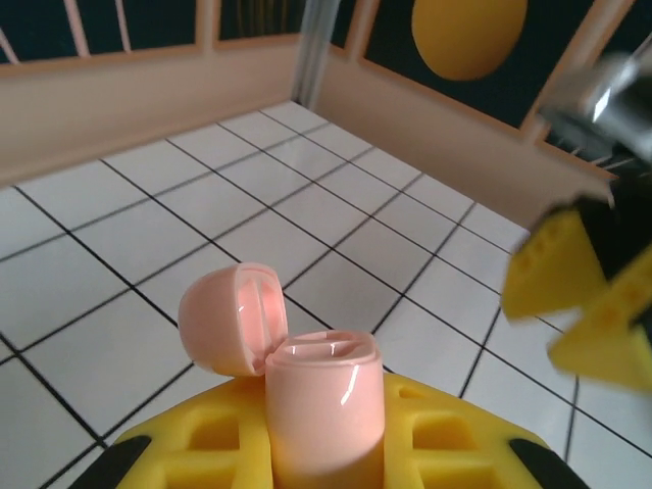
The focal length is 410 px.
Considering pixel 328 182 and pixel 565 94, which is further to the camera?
pixel 328 182

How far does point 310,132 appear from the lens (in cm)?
70.8

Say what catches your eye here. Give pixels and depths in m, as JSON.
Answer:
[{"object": "open pink case", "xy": [318, 392], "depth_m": 0.061}]

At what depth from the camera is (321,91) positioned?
0.825m

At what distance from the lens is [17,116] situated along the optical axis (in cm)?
43.5

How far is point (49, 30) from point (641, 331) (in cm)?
55.0

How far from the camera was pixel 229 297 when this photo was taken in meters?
0.071

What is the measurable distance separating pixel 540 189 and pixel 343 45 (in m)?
0.440

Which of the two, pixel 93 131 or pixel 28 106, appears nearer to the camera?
pixel 28 106

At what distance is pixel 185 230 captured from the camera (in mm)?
451

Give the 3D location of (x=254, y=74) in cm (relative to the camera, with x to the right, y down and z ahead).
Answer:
(-12.5, -29.9, 70.6)

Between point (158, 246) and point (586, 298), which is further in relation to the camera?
point (158, 246)

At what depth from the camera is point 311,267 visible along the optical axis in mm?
455

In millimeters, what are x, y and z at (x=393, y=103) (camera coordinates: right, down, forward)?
(126, -262, 752)

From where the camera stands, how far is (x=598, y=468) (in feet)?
1.164

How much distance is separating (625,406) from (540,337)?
0.330 feet

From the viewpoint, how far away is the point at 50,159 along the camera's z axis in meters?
0.488

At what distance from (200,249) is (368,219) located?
23.1 centimetres
